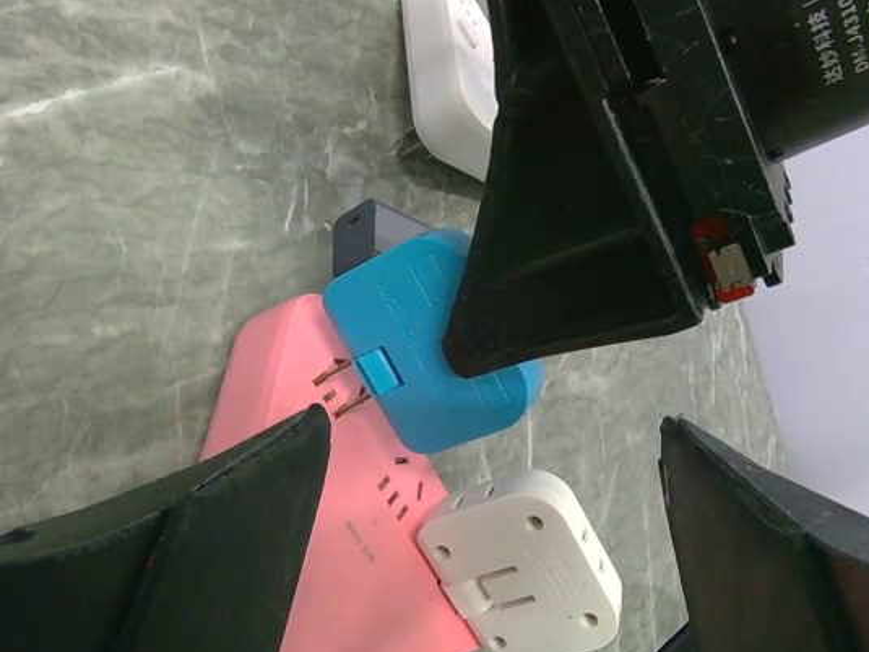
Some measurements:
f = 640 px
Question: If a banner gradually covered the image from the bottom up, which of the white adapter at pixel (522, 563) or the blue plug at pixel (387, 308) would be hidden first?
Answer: The white adapter.

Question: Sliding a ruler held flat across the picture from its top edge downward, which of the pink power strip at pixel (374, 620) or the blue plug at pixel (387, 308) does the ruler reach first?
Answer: The blue plug.

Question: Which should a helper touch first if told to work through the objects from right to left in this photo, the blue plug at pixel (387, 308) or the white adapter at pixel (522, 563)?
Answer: The white adapter.

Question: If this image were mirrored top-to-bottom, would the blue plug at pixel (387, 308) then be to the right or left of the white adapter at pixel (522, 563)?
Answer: Left.

